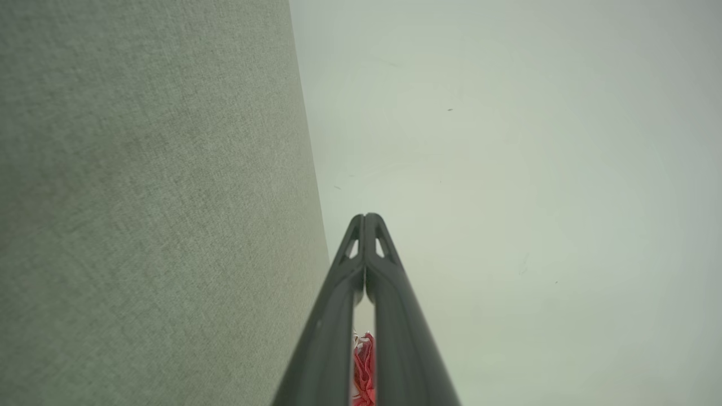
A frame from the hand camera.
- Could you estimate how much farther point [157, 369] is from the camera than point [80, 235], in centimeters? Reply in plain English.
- Around 3.8 cm, I think.
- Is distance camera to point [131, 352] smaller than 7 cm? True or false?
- false
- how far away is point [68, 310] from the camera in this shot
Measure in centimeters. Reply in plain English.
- The depth is 11.8 cm.
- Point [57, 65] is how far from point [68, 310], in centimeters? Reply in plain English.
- About 10.5 cm.
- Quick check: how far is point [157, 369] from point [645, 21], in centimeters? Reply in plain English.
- Around 67.4 cm.
